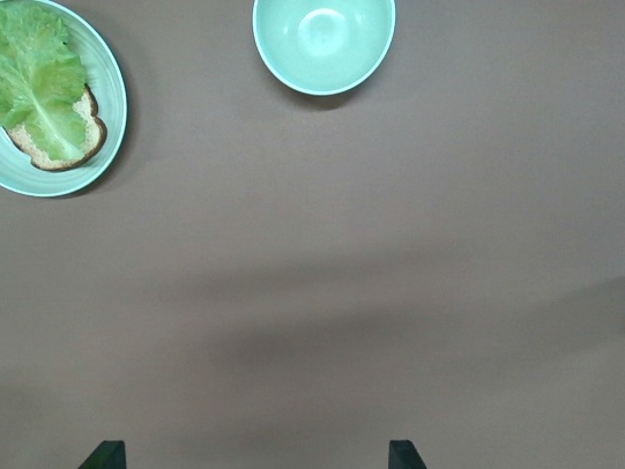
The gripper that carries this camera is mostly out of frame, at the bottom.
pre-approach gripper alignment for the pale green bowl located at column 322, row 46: 48 mm right / 281 mm up.
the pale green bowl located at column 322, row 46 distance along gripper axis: 327 mm.
